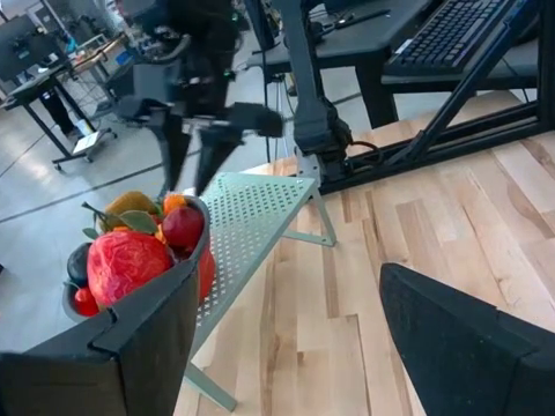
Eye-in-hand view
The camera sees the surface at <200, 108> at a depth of 15.3in.
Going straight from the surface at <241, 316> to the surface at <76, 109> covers 179.9in.
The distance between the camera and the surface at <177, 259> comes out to 16.2in.
